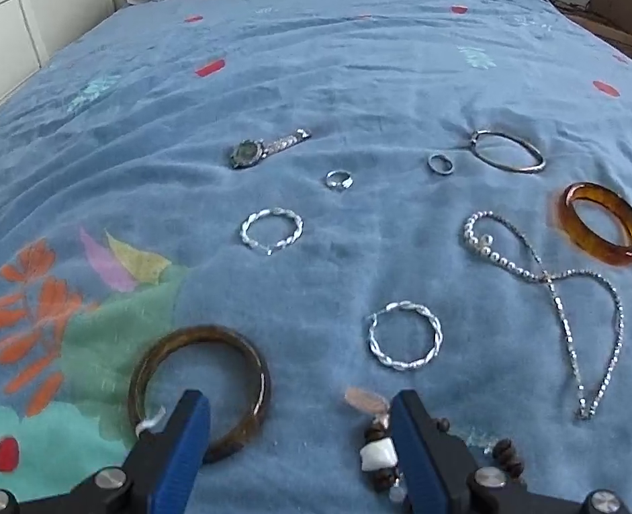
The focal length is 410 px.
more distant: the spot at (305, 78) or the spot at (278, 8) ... the spot at (278, 8)
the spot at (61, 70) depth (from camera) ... 64.5 centimetres
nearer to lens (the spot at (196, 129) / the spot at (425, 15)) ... the spot at (196, 129)
